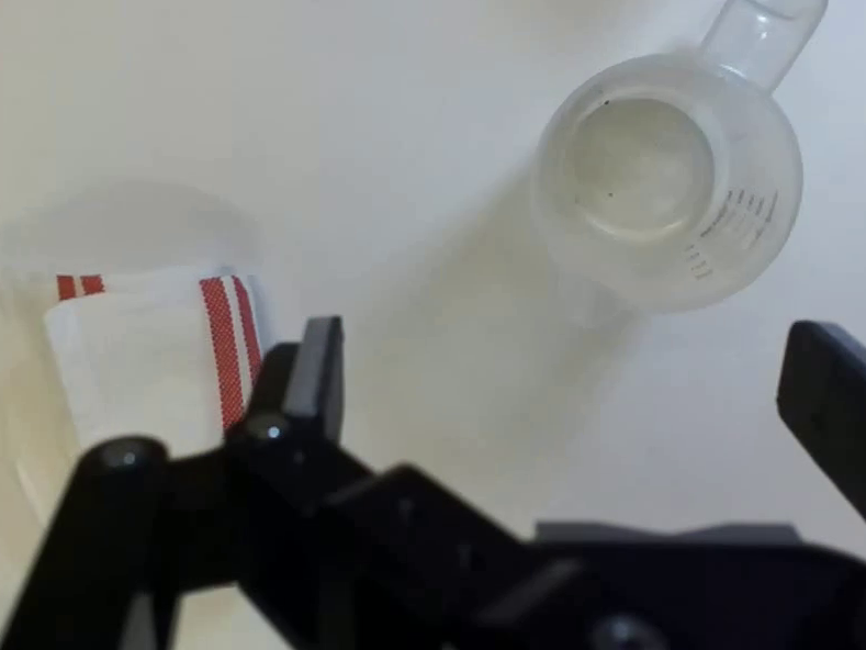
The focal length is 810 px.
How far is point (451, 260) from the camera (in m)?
0.368
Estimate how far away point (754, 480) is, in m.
0.355
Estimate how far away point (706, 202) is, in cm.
33.9
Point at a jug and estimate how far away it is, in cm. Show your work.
Pixel: (667, 163)
Opposite edges: (548, 126), (799, 160)
Size in pixels = √((799 − 548)² + (160 − 126)²) = 253 px
True size ≈ 10.2 cm
Distance from the camera = focal length × true size / size in pixels = 810 × 10.2 / 253 = 32.7 cm
